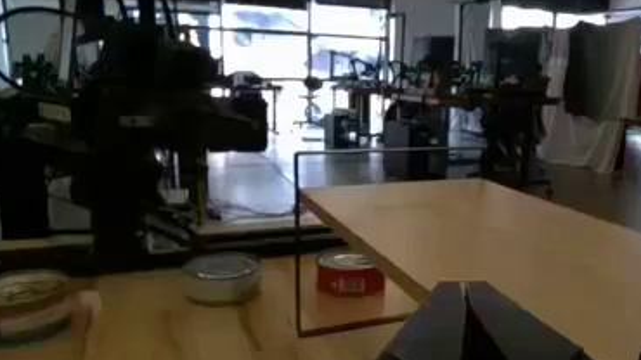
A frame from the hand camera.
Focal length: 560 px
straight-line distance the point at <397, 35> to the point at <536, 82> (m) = 1.14
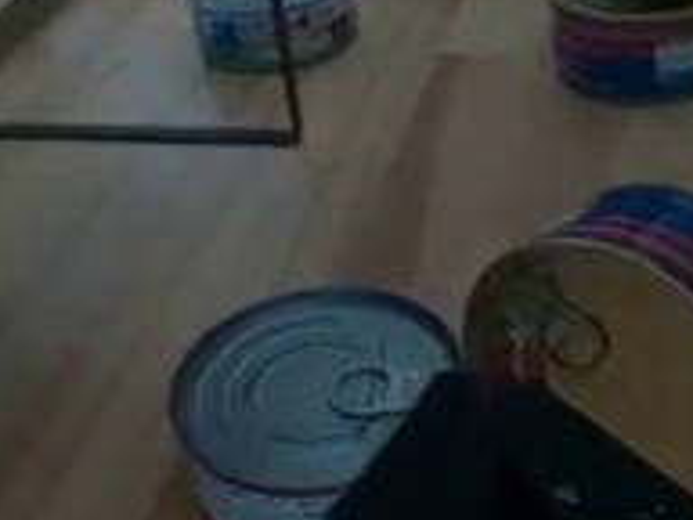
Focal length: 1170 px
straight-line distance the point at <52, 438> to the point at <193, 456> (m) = 0.08
